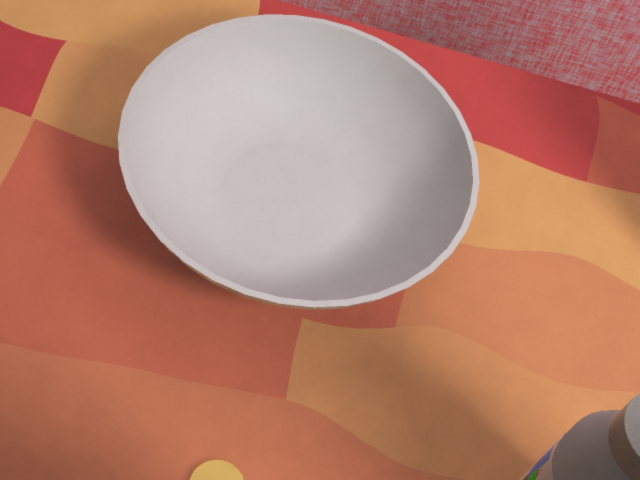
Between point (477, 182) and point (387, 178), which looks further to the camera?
point (387, 178)

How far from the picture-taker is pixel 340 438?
16.95 inches

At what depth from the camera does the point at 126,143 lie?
1.448ft

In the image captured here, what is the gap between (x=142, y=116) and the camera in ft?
1.51

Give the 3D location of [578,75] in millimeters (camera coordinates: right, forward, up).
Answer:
(192, 750, 122)

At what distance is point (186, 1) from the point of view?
0.55m

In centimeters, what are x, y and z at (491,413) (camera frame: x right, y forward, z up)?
(7.6, 45.0, -7.7)

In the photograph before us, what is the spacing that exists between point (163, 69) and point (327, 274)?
0.403 feet

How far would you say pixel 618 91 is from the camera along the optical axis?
75.5 cm

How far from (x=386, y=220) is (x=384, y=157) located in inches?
1.42

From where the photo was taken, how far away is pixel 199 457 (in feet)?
1.36

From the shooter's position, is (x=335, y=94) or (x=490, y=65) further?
(x=490, y=65)

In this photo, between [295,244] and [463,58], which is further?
[463,58]

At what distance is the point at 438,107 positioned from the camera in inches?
19.31

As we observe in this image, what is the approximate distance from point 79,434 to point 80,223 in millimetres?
103

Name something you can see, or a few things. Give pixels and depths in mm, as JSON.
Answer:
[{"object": "bowl", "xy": [298, 161], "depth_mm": 502}]

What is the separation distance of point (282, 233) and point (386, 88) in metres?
0.09

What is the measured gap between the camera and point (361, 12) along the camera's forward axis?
0.74 m
